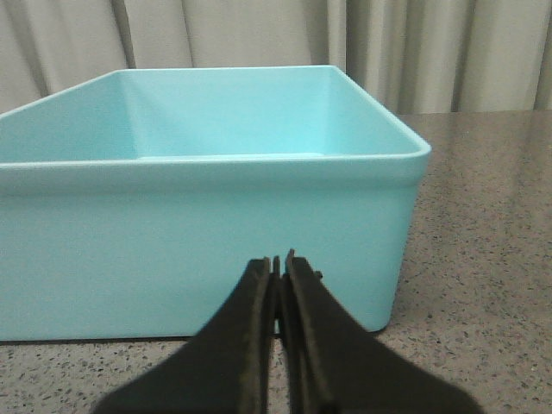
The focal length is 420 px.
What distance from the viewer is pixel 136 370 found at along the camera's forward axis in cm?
20.5

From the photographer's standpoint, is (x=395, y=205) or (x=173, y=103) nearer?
(x=395, y=205)

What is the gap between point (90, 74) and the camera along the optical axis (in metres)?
0.630

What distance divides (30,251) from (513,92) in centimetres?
71.6

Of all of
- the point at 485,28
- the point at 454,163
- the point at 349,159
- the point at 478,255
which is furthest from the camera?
the point at 485,28

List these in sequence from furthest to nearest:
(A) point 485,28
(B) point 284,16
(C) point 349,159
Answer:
(A) point 485,28
(B) point 284,16
(C) point 349,159

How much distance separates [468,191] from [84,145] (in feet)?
1.125

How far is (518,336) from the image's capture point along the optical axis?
0.220 meters

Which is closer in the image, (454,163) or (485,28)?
(454,163)

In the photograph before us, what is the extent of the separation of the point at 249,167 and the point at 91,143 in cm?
25.3

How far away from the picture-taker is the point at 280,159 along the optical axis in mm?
176

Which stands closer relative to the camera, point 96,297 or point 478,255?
point 96,297

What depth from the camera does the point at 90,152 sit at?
371 mm

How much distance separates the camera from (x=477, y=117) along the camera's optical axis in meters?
0.643

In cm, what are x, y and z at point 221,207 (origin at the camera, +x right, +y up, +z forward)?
(-2.4, -0.9, 18.5)

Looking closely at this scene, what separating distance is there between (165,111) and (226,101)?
70 millimetres

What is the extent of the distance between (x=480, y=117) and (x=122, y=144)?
1.684 feet

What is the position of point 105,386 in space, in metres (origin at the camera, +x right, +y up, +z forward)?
(-0.079, -0.091, 0.196)

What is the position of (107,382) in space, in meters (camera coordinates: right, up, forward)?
(-0.079, -0.090, 0.198)

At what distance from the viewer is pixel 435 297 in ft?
0.820

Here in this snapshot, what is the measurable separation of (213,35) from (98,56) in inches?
6.63

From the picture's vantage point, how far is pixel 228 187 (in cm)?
18.0

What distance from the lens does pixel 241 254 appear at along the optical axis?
0.196 m
